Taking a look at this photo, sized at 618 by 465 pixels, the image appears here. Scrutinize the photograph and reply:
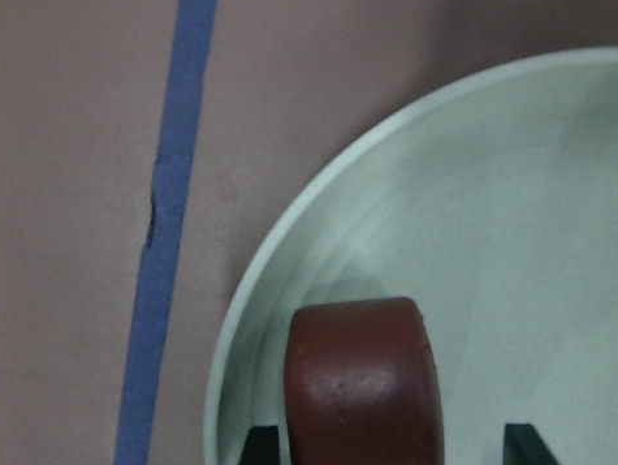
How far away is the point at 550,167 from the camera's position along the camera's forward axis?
0.523 ft

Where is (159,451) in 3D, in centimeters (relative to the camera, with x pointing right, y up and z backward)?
(-4.5, -6.6, -18.3)

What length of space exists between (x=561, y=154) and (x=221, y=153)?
3.62 inches

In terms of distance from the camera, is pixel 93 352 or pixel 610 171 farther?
pixel 93 352

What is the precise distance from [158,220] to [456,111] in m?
0.087

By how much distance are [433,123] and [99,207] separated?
9.5cm

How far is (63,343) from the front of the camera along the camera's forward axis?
7.05 inches

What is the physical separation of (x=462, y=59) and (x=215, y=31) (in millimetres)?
67

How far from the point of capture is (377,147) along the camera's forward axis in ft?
0.463

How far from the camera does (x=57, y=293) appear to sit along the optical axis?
0.177 m

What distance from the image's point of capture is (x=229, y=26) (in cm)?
16.2

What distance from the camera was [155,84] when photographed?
16.5cm

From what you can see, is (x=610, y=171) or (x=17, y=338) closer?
(x=610, y=171)

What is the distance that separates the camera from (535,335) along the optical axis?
0.556 feet

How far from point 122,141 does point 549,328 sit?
131mm

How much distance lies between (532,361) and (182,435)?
106 millimetres

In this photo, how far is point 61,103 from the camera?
0.168m

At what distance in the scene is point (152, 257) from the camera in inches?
6.82

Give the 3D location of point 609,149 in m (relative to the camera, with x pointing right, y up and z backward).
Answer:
(0.080, 0.022, -0.157)

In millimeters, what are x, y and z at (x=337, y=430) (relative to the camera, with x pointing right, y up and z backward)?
(7, -45, -136)
